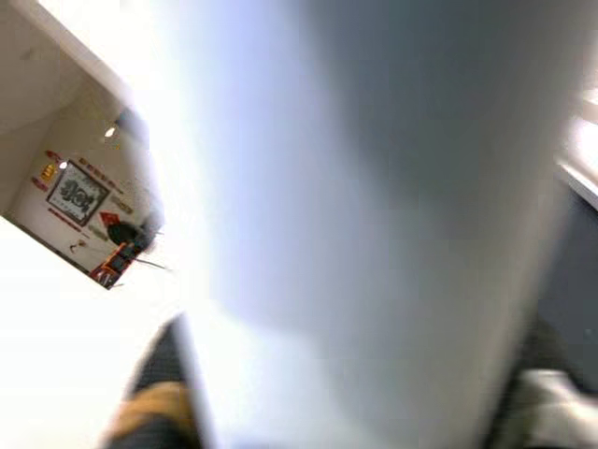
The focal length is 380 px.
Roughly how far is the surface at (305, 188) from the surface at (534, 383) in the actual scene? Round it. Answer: 0.05 m
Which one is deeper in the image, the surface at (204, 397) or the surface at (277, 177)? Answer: The surface at (204, 397)
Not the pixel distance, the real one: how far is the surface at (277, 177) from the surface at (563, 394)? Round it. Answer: 0.06 m
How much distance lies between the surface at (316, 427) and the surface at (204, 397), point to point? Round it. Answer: 0.02 m
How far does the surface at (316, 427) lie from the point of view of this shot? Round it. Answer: 0.06 m
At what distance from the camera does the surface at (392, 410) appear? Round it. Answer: 0.06 m
